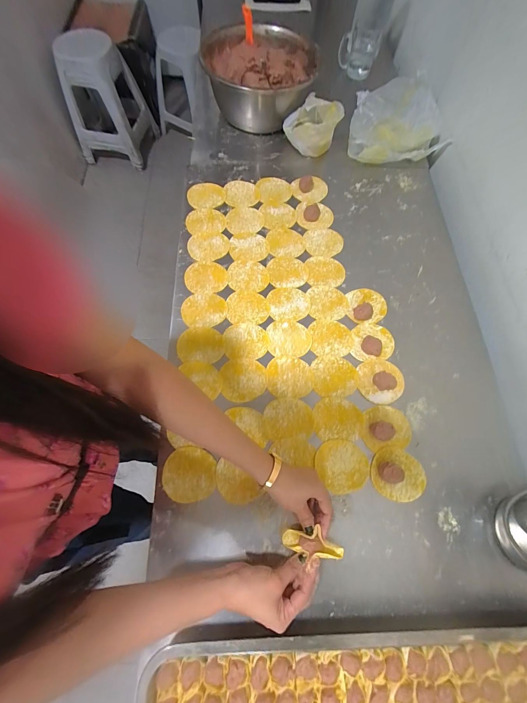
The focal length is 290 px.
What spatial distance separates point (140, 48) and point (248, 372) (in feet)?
7.331

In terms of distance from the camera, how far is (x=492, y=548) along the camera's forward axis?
0.439 m

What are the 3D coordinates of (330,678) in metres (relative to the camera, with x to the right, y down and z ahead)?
(0.082, 0.399, 0.351)

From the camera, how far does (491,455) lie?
495 mm

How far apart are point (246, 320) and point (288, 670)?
0.500 m

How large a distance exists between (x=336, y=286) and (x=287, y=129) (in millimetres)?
437

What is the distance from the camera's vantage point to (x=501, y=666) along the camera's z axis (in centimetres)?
36.0

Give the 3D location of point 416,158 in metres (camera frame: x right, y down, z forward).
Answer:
(0.382, -0.483, 0.720)

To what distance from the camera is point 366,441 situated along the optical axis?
0.482m

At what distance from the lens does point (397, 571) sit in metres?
0.421

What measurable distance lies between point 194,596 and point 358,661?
0.224 metres

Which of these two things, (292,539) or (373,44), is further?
(373,44)

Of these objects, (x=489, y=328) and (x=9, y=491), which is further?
(x=489, y=328)

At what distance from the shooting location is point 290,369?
1.728 ft

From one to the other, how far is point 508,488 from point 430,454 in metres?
0.142

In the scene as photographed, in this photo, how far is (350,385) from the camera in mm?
519

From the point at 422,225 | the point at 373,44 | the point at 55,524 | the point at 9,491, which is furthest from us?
the point at 373,44

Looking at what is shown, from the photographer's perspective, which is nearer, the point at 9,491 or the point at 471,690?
the point at 9,491

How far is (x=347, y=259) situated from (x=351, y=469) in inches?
16.94

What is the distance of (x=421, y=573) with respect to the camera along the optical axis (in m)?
0.421

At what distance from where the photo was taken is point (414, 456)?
478 mm

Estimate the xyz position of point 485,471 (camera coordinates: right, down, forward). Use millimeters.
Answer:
(372, 201, 482)

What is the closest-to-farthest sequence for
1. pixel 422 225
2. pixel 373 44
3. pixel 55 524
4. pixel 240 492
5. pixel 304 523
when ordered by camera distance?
1. pixel 55 524
2. pixel 304 523
3. pixel 240 492
4. pixel 422 225
5. pixel 373 44
